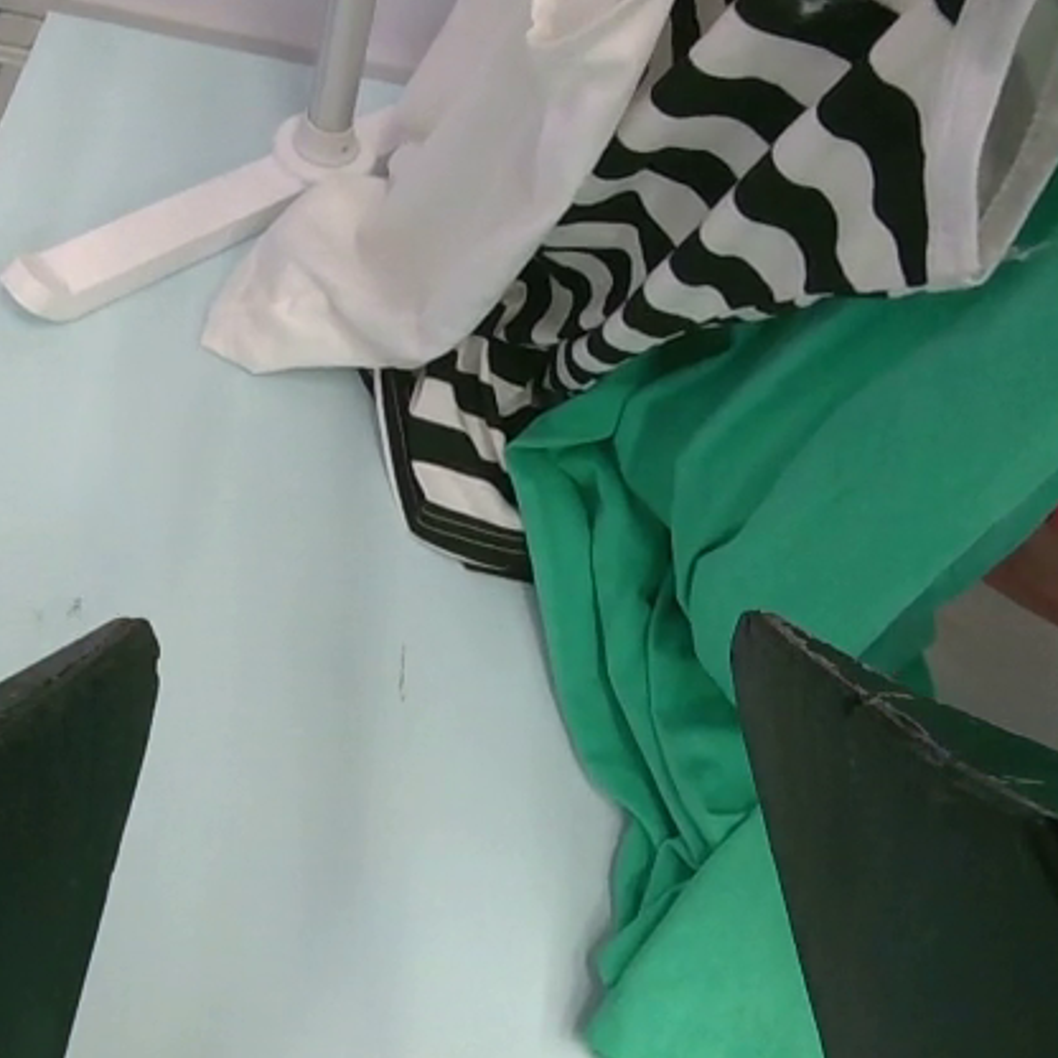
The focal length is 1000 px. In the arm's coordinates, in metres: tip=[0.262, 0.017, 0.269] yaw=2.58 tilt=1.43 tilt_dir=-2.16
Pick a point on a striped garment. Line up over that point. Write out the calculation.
Striped garment: pixel (751, 186)
Going straight down, the gripper lands at: (313, 925)
Offset right in the picture: about 0.096 m
Offset up in the picture: about 0.163 m
Picture right, in the arm's axes = (cos(yaw), sin(yaw)) = (cos(2.58), sin(2.58)) = (-0.846, 0.533)
Picture up, in the arm's axes = (-sin(yaw), cos(yaw)) = (-0.533, -0.846)
Move = offset right * picture right + offset up * picture up = 0.096 * (-0.846, 0.533) + 0.163 * (-0.533, -0.846) = (-0.168, -0.087) m
Target = tip + move = (0.262, 0.017) + (-0.168, -0.087) = (0.094, -0.070) m
Length of the move = sqrt((-0.168)^2 + (-0.087)^2) = 0.189 m
Lined up before moving (within 0.02 m)? 0.189 >= 0.02, so no
